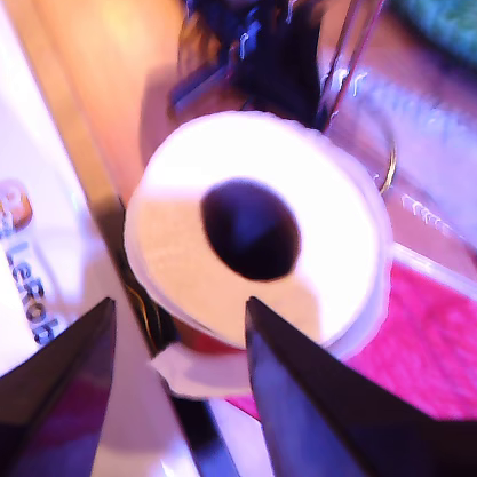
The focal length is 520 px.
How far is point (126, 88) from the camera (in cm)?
47.5
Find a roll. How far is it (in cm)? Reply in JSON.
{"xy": [176, 238], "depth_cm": 20.5}
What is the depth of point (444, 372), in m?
0.38
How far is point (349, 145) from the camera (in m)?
0.43
